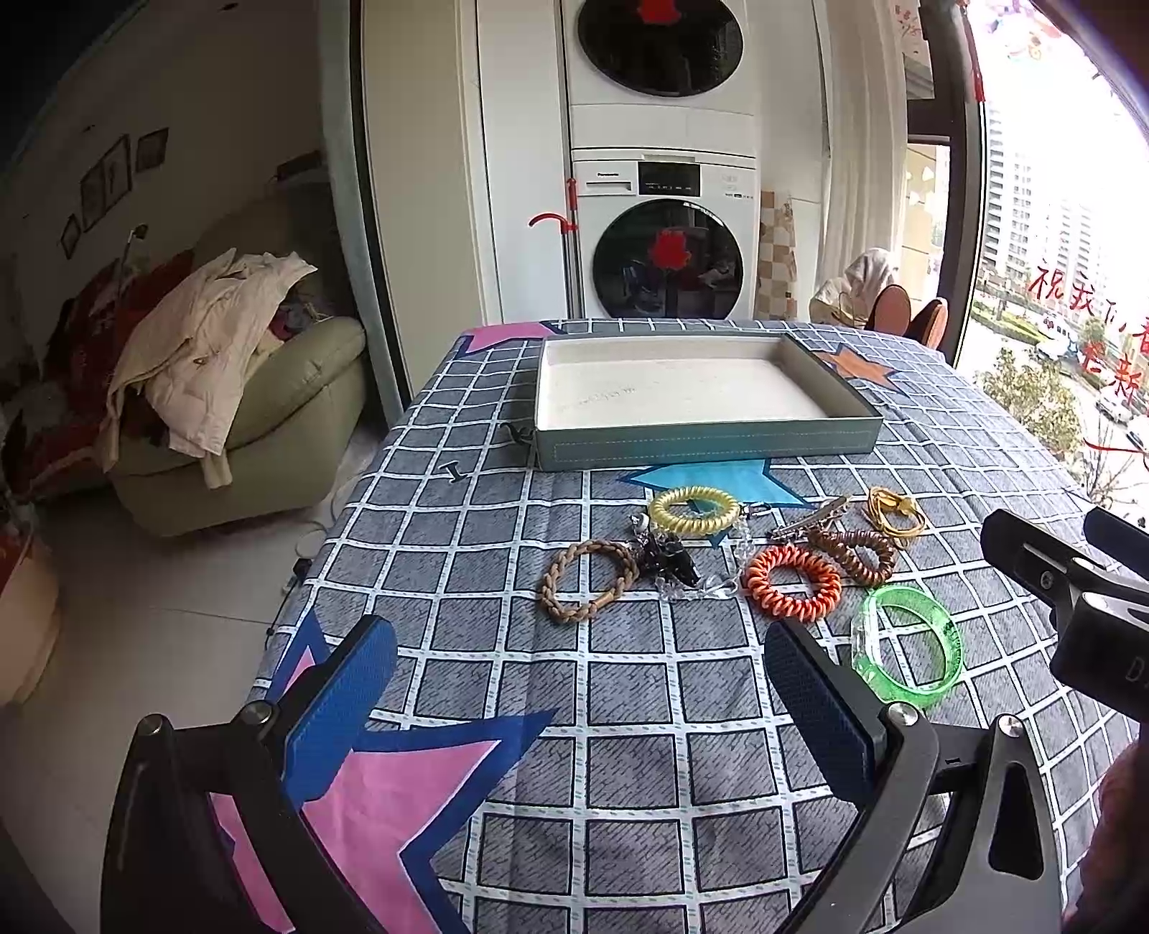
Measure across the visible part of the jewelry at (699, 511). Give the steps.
Physical size ≈ 5.7 cm
Edges: (648, 511), (740, 511)
Size in the image = 740 − 648 = 92 px
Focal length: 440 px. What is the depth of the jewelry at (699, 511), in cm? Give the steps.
Depth = focal length × physical size / size in the image = 440 × 5.7 / 92 = 27.3 cm
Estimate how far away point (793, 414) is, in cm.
37.2
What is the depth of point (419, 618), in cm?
22.9
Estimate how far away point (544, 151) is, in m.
1.048
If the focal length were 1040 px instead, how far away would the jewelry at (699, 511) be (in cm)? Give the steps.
Depth = focal length × physical size / size in the image = 1040 × 5.7 / 92 = 64.4 cm
